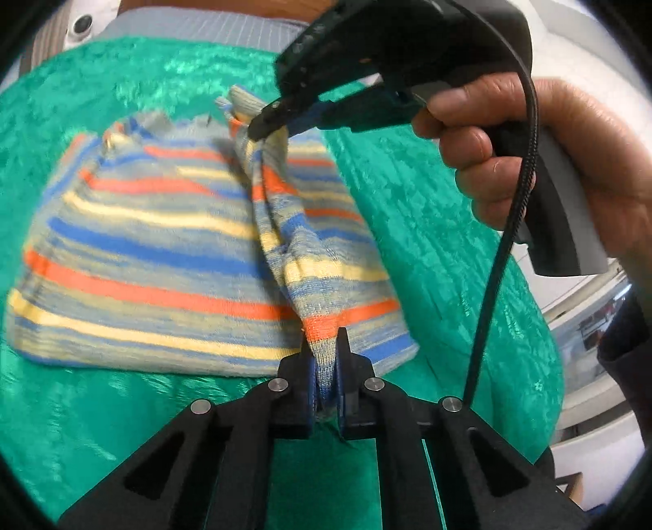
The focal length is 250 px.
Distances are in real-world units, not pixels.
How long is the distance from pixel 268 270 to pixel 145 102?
0.953 feet

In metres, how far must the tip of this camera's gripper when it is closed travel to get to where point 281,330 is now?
0.025

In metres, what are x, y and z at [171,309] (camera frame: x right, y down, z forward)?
(-0.081, 0.021, 0.116)

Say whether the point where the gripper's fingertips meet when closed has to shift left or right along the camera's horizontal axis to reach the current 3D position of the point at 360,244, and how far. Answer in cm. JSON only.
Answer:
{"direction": "right", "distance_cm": 3.2}

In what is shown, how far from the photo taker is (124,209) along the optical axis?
126 mm

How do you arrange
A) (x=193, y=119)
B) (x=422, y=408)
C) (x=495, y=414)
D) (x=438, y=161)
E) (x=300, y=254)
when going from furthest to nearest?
1. (x=438, y=161)
2. (x=193, y=119)
3. (x=495, y=414)
4. (x=300, y=254)
5. (x=422, y=408)

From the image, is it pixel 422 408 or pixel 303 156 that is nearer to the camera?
pixel 422 408

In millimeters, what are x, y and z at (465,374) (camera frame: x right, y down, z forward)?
(131, 95, 190)

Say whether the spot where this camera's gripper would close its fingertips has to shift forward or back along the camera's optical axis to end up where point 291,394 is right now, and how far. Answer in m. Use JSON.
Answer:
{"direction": "back", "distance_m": 0.053}

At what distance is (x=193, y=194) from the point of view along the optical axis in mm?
160

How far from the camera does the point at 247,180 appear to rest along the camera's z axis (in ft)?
0.632

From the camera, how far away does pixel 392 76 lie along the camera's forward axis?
0.093m

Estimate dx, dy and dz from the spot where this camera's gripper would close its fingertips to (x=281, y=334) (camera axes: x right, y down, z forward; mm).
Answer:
(-23, 1, 7)

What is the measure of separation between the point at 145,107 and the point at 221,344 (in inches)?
11.72

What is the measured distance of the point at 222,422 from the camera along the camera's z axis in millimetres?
63

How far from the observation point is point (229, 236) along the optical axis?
15.6 centimetres

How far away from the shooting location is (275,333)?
13.6 centimetres

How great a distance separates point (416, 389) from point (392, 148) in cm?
41.0

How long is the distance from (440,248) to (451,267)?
29 mm

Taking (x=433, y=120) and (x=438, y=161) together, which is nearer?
(x=433, y=120)

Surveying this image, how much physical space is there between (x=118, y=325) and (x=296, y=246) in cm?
10.8

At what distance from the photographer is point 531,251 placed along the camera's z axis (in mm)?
94

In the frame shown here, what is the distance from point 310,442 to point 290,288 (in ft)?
0.277

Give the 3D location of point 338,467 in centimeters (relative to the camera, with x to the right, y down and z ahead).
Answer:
(0.8, 10.8, 10.7)

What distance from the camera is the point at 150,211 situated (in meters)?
0.137

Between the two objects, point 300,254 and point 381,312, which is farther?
point 381,312

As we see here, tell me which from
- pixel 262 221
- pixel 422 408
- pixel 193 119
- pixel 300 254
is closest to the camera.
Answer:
pixel 422 408
